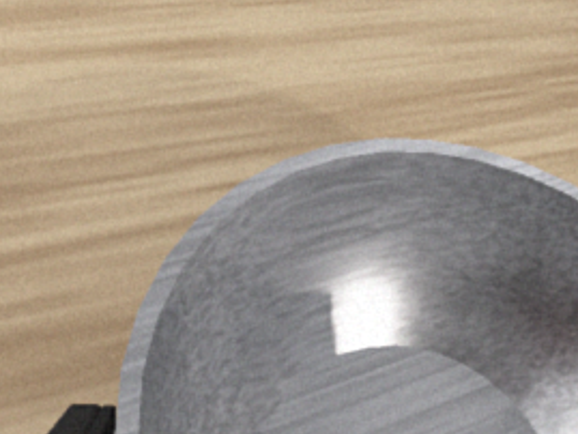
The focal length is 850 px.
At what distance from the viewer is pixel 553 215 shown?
6.35 inches

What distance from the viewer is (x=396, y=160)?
0.154 metres

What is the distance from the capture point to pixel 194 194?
18.0cm

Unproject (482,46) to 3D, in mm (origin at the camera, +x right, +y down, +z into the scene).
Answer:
(52, -46, 233)

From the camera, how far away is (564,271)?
16.4cm

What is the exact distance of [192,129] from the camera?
190 millimetres

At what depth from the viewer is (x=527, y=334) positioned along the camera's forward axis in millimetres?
167

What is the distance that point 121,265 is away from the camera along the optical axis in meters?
0.166

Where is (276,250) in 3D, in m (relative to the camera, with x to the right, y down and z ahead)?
(-0.002, 0.006, 0.150)

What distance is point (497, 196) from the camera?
0.529 feet
